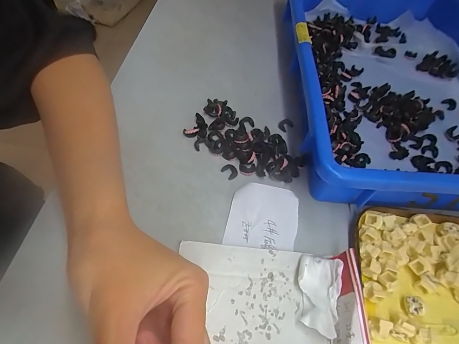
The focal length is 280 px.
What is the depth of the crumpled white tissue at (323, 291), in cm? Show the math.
Edge pixels: (336, 259), (328, 339)
Real span ≈ 6.1 cm
Apparent span = √((336 - 328)² + (339 - 259)²) = 80 px
Depth = focal length · real span / apparent span = 280 · 6.1 / 80 = 21.4 cm
